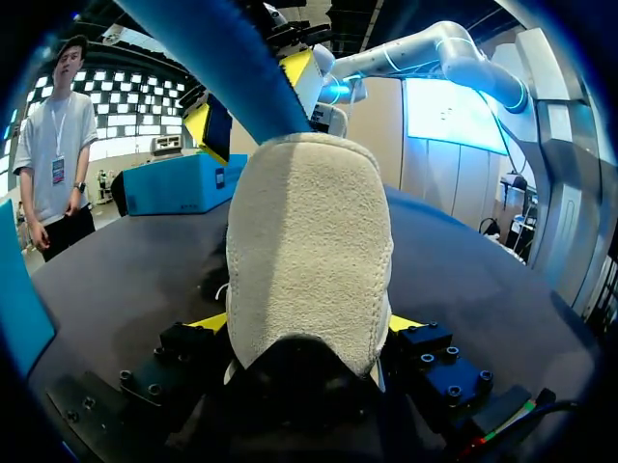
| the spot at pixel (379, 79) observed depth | 164 cm |
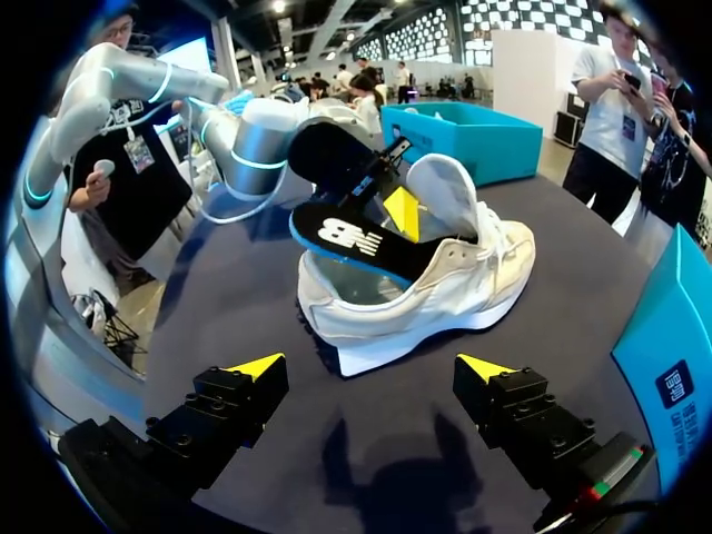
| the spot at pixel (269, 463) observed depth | 16 cm |
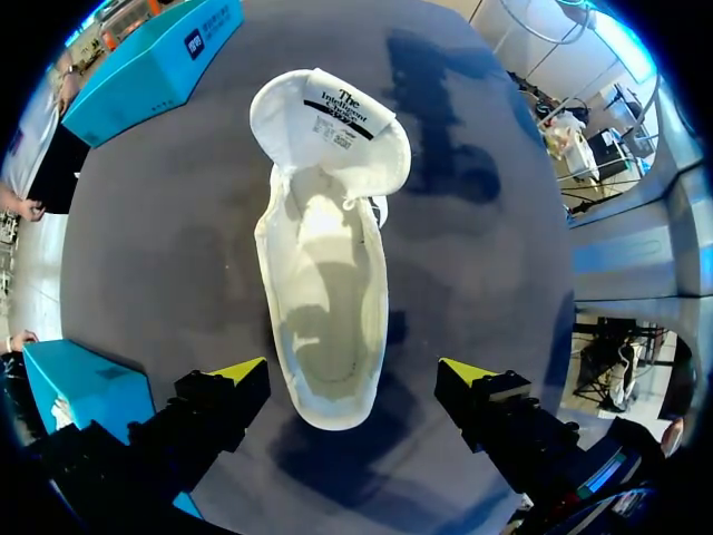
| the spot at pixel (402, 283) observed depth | 24 cm |
